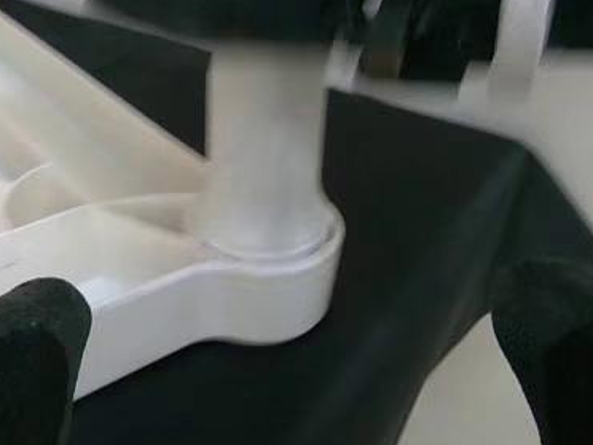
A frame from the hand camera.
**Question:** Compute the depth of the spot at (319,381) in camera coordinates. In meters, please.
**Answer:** 0.257 m, roughly.

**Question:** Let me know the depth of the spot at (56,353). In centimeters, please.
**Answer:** Somewhere near 8.2 cm.

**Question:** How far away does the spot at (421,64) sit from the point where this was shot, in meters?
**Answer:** Approximately 0.174 m.

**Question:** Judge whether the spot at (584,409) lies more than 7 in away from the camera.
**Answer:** Nope.

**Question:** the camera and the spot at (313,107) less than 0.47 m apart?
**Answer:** Yep.

